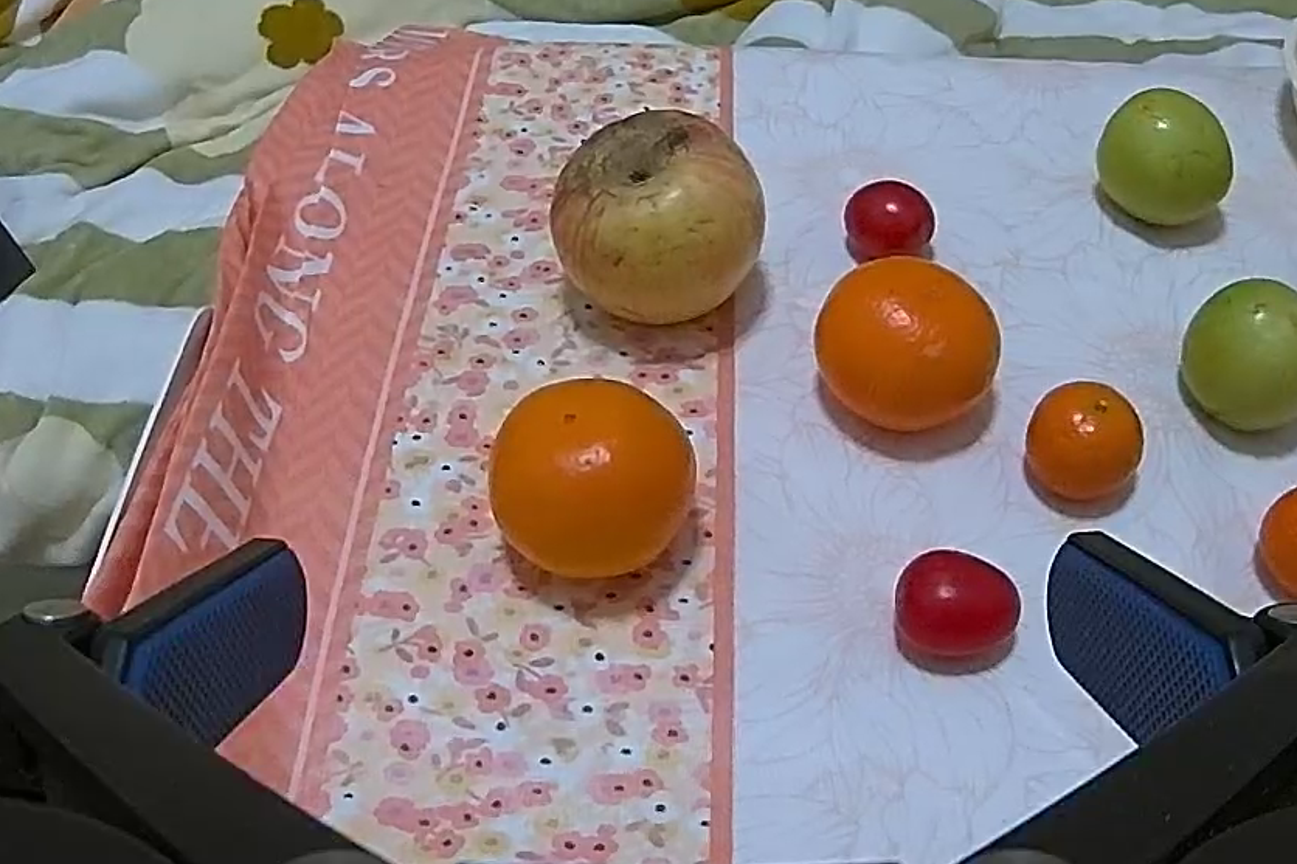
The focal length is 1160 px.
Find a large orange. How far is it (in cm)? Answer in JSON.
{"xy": [908, 334], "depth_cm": 35.0}
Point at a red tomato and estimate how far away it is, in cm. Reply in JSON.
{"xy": [959, 608], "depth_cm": 30.1}
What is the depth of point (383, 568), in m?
0.334
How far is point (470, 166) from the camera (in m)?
0.472
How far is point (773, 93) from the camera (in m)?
0.509
